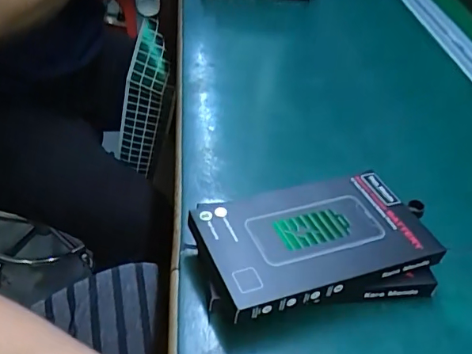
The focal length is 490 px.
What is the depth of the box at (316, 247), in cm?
29.5
